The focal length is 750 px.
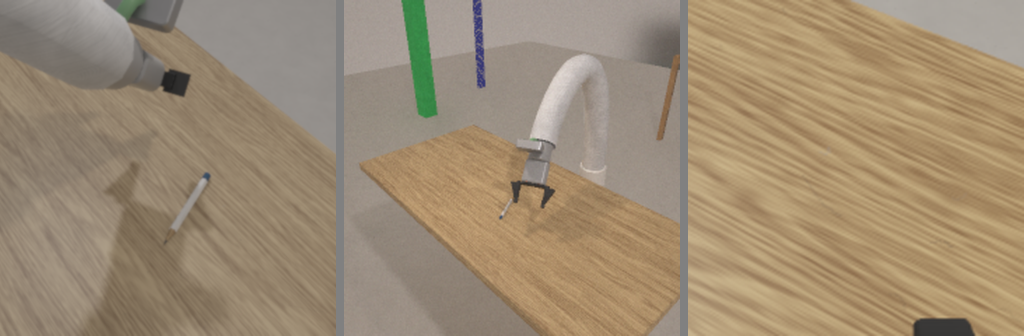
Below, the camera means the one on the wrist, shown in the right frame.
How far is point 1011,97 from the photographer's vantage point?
29.1cm

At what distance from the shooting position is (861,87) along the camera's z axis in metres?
0.291

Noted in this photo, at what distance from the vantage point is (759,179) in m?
0.264

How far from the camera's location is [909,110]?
0.934 ft
